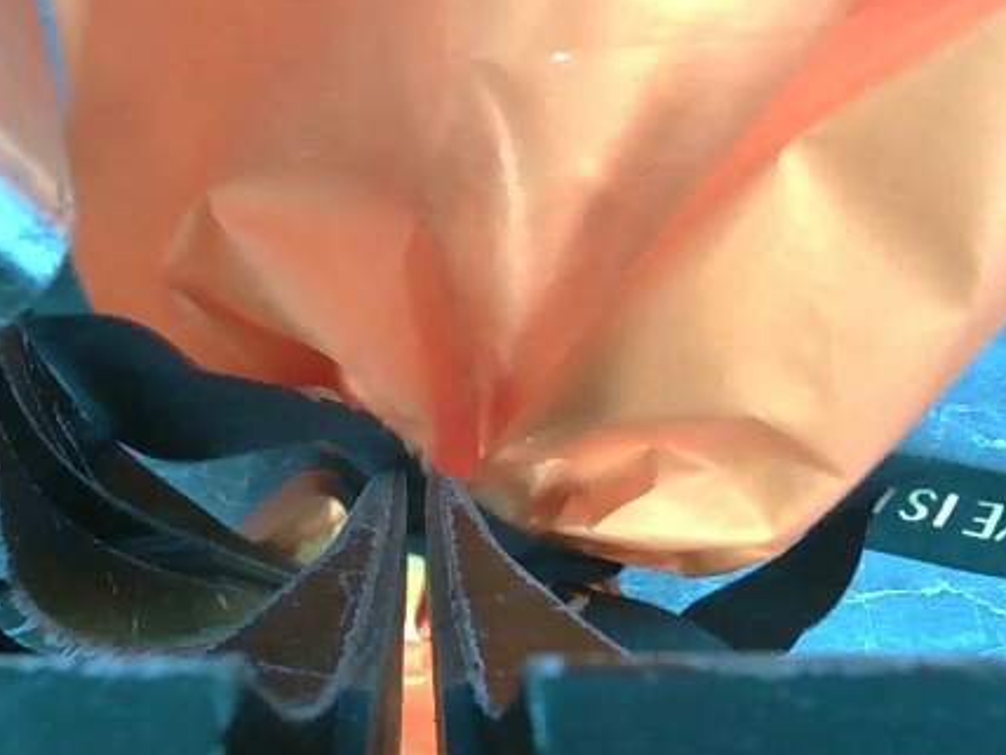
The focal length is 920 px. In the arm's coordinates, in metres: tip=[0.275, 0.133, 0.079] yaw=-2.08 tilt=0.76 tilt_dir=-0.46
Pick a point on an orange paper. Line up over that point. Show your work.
Orange paper: pixel (624, 142)
Where the gripper would land: (416, 495)
Error right in the picture ≈ 0.035 m
Error up in the picture ≈ 0.057 m
Picture right, in the arm's axes = (cos(yaw), sin(yaw)) = (cos(-2.08), sin(-2.08)) = (-0.487, -0.873)
Picture up, in the arm's axes = (-sin(yaw), cos(yaw)) = (0.873, -0.487)
Move = error right · picture right + error up · picture up = 0.035 · (-0.487, -0.873) + 0.057 · (0.873, -0.487) = (0.033, -0.058) m
Target = tip + move = (0.275, 0.133) + (0.033, -0.058) = (0.308, 0.075) m
Length of the move = √(0.033² + (-0.058)²) = 0.067 m
Lined up before moving (within 0.02 m)? 0.067 ≥ 0.02, so no
